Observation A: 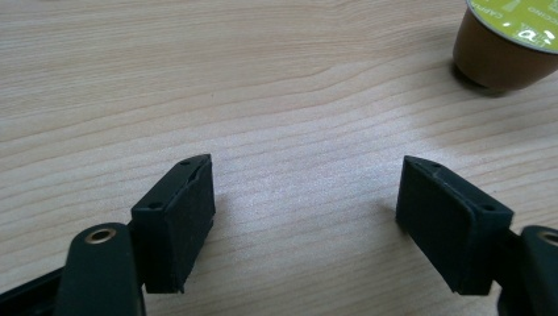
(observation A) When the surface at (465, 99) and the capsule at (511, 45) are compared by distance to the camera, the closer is the capsule at (511, 45).
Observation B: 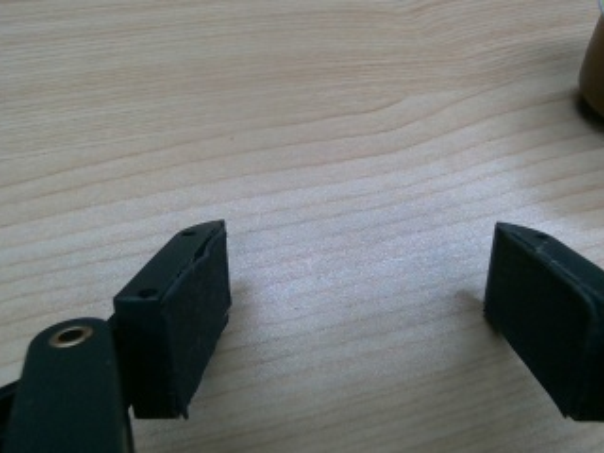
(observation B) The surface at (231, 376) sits ten centimetres from the camera.
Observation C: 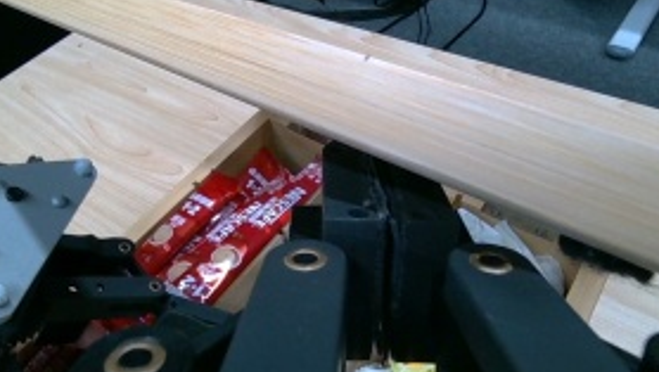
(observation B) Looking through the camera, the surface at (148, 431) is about nine centimetres away.
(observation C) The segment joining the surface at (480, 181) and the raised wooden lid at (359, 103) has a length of two centimetres.
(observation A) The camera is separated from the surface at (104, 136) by twelve centimetres.
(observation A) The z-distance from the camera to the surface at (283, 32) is sixteen centimetres.
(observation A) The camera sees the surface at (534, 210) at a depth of eleven centimetres.
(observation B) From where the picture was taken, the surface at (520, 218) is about twelve centimetres away.
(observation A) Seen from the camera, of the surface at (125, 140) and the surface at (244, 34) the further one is the surface at (244, 34).
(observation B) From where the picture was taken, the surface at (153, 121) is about fourteen centimetres away.
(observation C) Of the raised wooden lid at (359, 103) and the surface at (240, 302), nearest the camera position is the raised wooden lid at (359, 103).
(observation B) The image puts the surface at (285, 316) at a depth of eleven centimetres.
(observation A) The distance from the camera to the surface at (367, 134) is twelve centimetres.
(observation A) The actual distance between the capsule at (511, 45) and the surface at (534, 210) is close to six centimetres.
